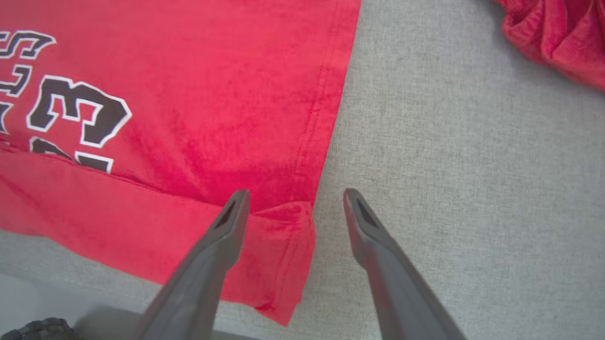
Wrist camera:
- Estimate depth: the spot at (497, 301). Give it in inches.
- I'd estimate 5.6 in.
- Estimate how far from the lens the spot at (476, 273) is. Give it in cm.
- Depth: 14.6 cm.
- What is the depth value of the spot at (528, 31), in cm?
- 15.7 cm or so.
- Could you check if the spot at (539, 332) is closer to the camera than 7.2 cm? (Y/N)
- N
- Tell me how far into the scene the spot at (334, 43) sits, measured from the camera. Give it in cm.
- The spot at (334, 43) sits about 17.6 cm away.
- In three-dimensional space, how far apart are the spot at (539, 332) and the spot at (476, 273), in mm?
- Roughly 58 mm.
